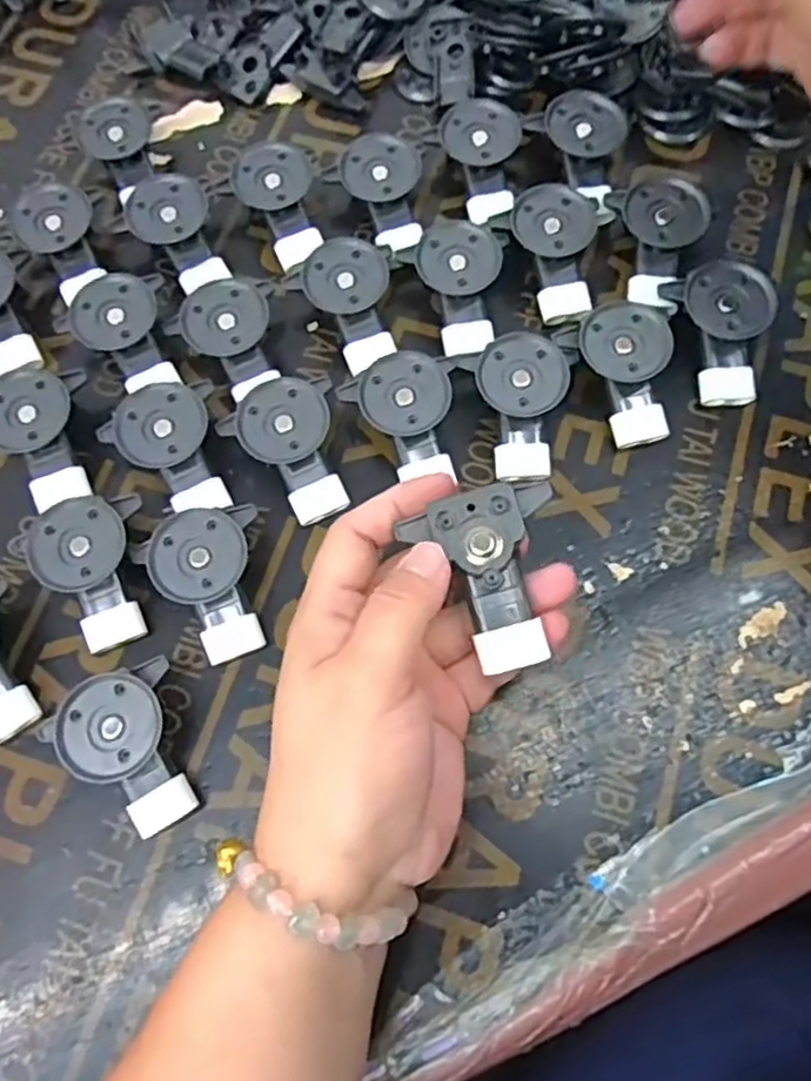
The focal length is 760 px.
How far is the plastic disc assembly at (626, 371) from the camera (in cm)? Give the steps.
Edges: (595, 308), (667, 437)
Physical size ≈ 7.2 cm
Size in pixels = √((667 − 595)² + (437 − 308)²) = 148 px
Depth = focal length × physical size / size in pixels = 760 × 7.2 / 148 = 37.0 cm
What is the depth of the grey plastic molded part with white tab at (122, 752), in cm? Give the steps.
Edges: (94, 676), (144, 840)
Physical size ≈ 7.2 cm
Size in pixels = √((144 − 94)² + (840 − 676)²) = 171 px
Depth = focal length × physical size / size in pixels = 760 × 7.2 / 171 = 32.0 cm
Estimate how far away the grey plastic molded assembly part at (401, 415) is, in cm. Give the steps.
Edges: (400, 350), (400, 481)
Physical size ≈ 6.4 cm
Size in pixels = 481 − 350 = 131 px
Depth = focal length × physical size / size in pixels = 760 × 6.4 / 131 = 37.1 cm
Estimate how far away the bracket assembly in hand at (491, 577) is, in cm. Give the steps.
Edges: (496, 482), (494, 676)
Physical size ≈ 7.1 cm
Size in pixels = √((496 − 494)² + (676 − 482)²) = 194 px
Depth = focal length × physical size / size in pixels = 760 × 7.1 / 194 = 27.8 cm
